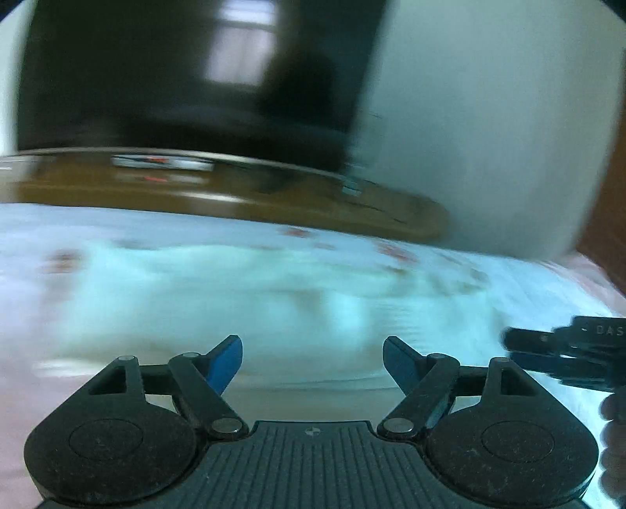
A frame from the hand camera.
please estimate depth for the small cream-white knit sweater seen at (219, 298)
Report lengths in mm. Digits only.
227
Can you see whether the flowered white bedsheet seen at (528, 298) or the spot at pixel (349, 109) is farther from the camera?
spot at pixel (349, 109)
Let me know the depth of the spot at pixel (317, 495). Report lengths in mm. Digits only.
41
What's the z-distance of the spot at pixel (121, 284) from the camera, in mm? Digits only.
206
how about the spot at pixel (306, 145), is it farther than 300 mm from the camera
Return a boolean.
true
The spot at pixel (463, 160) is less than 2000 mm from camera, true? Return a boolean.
true
